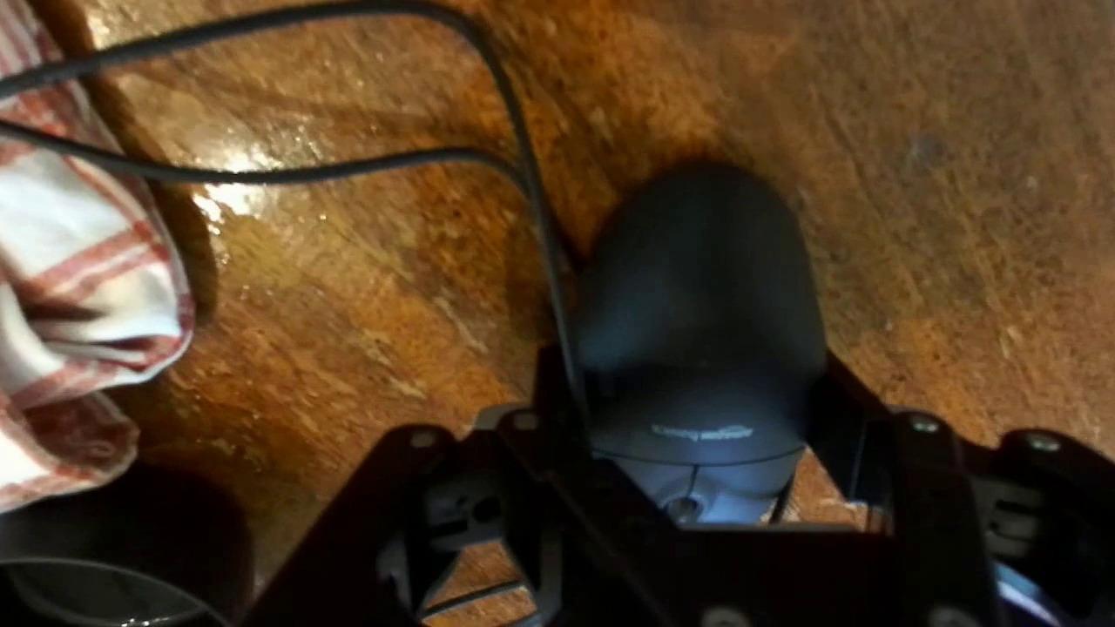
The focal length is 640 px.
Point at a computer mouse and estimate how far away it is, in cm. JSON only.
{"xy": [699, 329], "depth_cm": 13.6}
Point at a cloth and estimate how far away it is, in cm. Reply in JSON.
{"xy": [94, 293], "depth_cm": 13.1}
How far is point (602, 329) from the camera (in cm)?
14.3
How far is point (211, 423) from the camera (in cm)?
16.8
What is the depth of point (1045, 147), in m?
0.15
